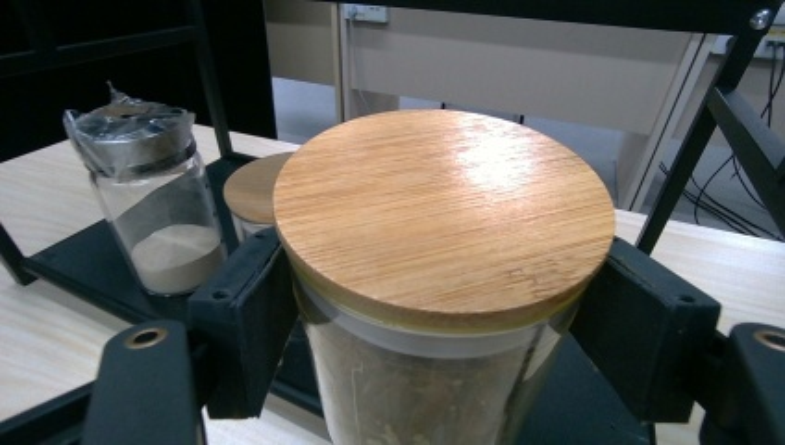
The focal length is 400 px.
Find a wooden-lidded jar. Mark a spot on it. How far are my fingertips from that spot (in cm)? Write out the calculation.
Where the fingertips would meet: at (423, 246), depth ≈ 11.2 cm
Wooden-lidded jar: at (445, 212), depth ≈ 6.5 cm
Ahead = object depth − fingertip depth = 6.5 − 11.2 = -4.7 cm
Right of the fingertips ≈ 0.0 cm
Down from the fingertips ≈ -0.8 cm
Total distance = √(ahead² + right² + down²) = √((-4.7)² + 0.0² + (-0.8)²) = 4.8 cm
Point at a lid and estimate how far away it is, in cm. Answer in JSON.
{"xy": [252, 180], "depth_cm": 20.4}
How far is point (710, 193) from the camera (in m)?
1.653
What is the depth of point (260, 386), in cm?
7.0
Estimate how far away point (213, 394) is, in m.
0.065
